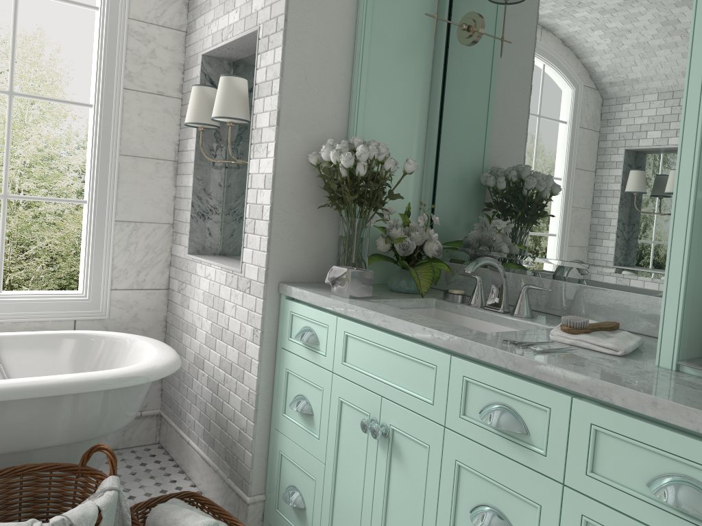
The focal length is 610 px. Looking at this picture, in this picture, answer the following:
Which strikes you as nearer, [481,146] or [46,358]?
[481,146]

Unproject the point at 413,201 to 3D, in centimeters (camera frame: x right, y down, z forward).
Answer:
(30, -17, 293)

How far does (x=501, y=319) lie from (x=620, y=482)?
3.05 feet

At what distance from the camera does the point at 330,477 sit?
2.24 metres

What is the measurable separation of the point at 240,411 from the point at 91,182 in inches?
59.9

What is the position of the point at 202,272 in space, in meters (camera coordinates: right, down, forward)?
(-0.77, 0.18, 3.15)

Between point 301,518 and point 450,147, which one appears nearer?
point 301,518

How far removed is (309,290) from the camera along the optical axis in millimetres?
2438

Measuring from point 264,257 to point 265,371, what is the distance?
49cm

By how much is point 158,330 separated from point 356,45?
2003 millimetres

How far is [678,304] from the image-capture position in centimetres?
151

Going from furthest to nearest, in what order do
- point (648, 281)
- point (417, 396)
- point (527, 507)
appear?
point (648, 281), point (417, 396), point (527, 507)

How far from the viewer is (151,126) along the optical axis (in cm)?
344

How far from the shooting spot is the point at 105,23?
128 inches

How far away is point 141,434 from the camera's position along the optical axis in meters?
3.55

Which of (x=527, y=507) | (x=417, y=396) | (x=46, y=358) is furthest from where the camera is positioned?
(x=46, y=358)

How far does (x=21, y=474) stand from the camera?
7.04ft

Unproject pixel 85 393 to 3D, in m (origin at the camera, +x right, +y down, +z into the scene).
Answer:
(-1.03, 0.61, 2.36)

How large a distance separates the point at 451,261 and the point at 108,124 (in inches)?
78.5

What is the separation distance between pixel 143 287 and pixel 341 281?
5.34 ft

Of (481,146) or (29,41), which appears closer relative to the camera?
(481,146)

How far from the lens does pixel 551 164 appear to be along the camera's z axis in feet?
7.74

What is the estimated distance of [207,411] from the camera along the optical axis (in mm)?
3021
